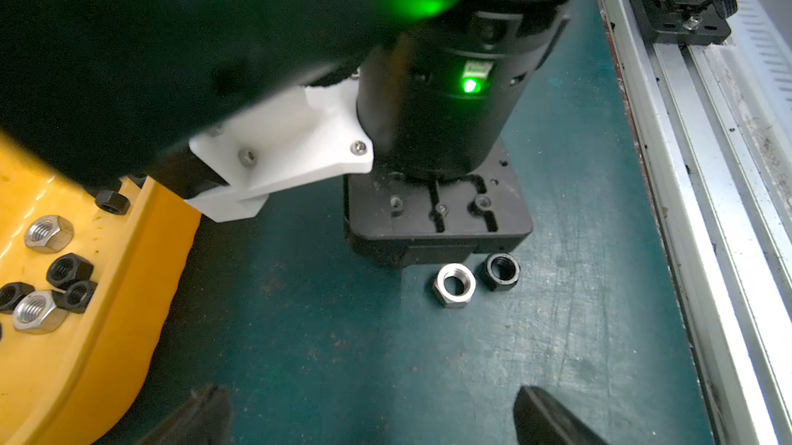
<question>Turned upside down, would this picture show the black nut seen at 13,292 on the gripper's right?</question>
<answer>yes</answer>
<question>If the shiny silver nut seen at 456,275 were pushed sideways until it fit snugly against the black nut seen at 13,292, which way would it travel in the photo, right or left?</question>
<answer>left</answer>
